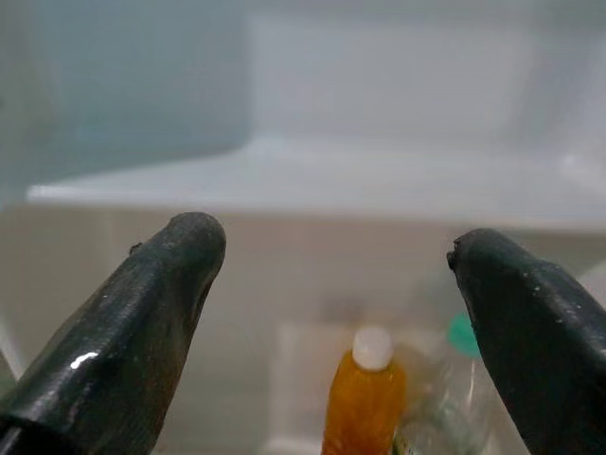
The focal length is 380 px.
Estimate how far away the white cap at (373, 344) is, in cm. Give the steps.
Actual size: about 3.2 cm
Endpoints: (373, 326), (373, 370)
Size in pixels = 370 - 326 = 44 px
Depth = focal length * actual size / size in pixels = 380 * 3.2 / 44 = 27.6 cm
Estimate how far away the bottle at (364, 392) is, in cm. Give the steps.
Actual size: about 5.7 cm
Endpoints: (331, 388), (404, 398)
Size in pixels = sqrt((404 - 331)^2 + (398 - 388)^2) = 74 px
Depth = focal length * actual size / size in pixels = 380 * 5.7 / 74 = 29.3 cm
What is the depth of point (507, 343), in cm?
7.9
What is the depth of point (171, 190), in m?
0.176
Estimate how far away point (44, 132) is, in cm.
19.8
